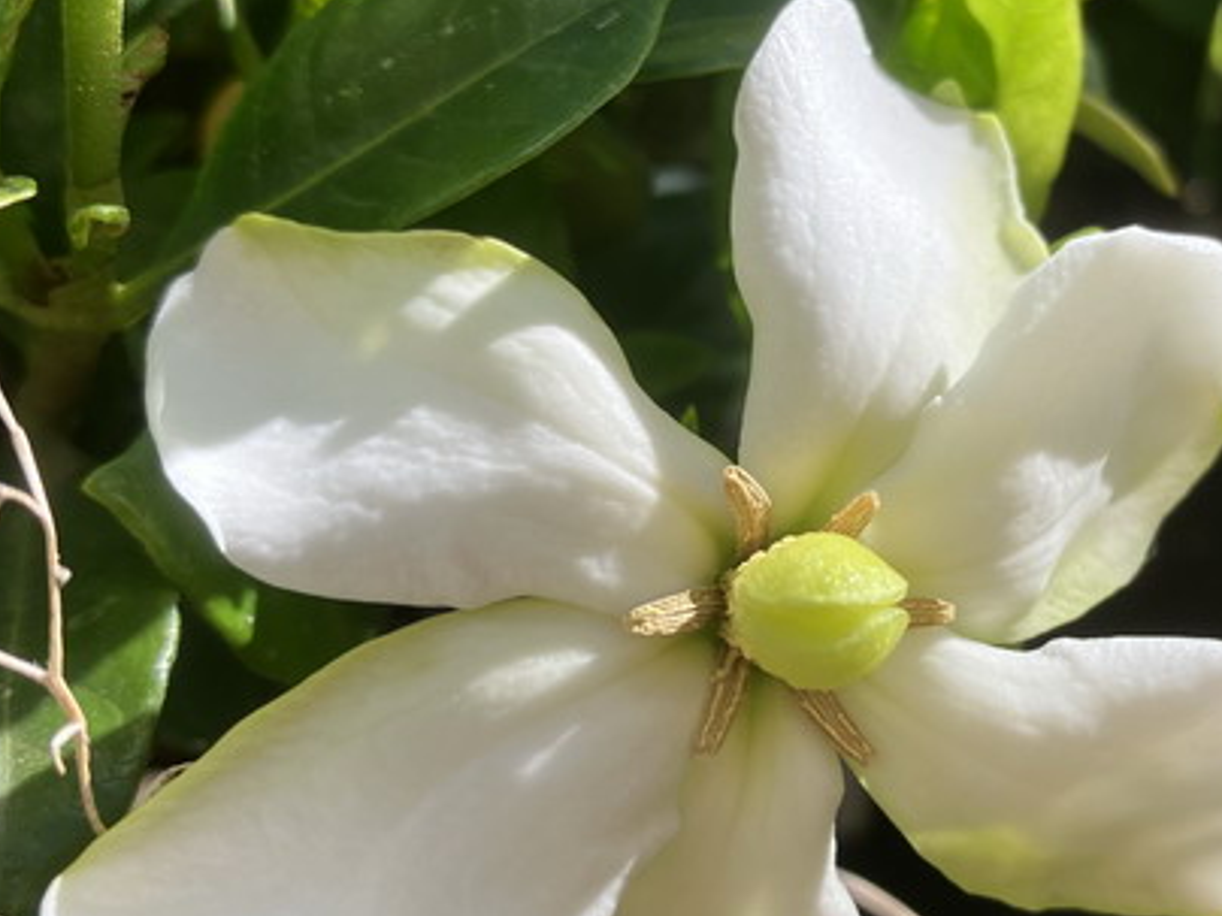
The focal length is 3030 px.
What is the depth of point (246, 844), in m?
0.172
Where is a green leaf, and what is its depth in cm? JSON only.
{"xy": [428, 89], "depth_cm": 19.4}
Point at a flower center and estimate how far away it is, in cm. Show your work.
Position in the image: (793, 615)
Opposite edges: (624, 624), (951, 603)
Span in the image = sqrt((951 - 624)**2 + (624 - 603)**2) = 328 px
Actual span ~ 2.0 cm
Distance = focal length * actual span / span in the image = 3030 * 2.0 / 328 = 18.5 cm
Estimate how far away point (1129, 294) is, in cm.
18.7
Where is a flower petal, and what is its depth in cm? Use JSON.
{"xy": [397, 857], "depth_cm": 17.4}
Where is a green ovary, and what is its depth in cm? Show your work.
Position in the image: (818, 612)
Opposite edges: (730, 612), (905, 612)
Span in the image = 905 - 730 = 175 px
Actual span ~ 1.0 cm
Distance = focal length * actual span / span in the image = 3030 * 1.0 / 175 = 17.3 cm
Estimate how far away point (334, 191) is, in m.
0.194
